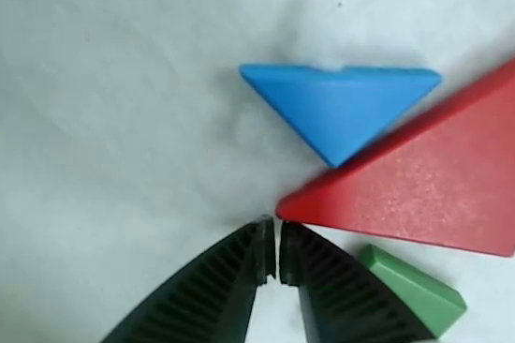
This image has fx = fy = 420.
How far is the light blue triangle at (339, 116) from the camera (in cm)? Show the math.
Real size ≈ 2.4 cm
Edges: (338, 165), (340, 69)
Size in the image = √((340 - 338)² + (165 - 69)²) = 96 px
Depth = focal length · real size / size in the image = 420 · 2.4 / 96 = 10.5 cm
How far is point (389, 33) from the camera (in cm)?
10.4
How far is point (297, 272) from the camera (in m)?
0.114
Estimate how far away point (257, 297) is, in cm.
13.4
